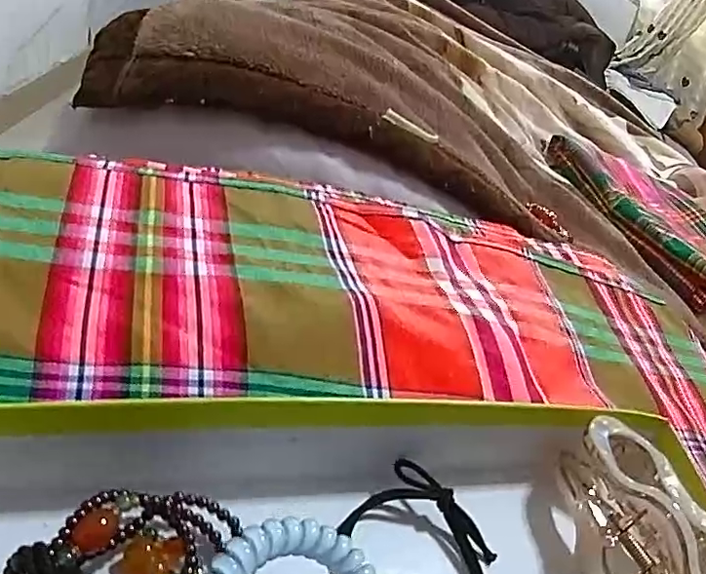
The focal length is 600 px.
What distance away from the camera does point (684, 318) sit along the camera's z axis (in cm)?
51.1

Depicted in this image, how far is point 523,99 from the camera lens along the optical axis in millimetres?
856

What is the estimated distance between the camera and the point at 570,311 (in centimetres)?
32.7

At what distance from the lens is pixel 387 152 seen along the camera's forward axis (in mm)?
388

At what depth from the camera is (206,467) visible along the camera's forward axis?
0.145 meters

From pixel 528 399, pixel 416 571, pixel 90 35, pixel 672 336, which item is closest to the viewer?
pixel 416 571

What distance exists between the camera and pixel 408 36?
26.42 inches

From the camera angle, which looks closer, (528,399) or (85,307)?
(85,307)

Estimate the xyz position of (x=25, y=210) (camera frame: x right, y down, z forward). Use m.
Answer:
(-0.121, -0.035, 0.205)

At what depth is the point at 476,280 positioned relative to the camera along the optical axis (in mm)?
298

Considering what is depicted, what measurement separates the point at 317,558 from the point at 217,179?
0.626 feet

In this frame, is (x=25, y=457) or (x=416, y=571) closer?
(x=25, y=457)

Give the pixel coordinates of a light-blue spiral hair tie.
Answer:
(318, 549)

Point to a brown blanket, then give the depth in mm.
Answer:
(367, 61), 459 mm

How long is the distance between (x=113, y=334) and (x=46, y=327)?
0.022 metres

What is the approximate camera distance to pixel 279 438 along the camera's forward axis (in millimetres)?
151

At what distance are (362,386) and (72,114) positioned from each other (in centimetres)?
28.7

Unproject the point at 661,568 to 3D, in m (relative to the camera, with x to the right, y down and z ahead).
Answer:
(0.107, 0.081, 0.164)

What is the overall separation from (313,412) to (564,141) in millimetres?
673
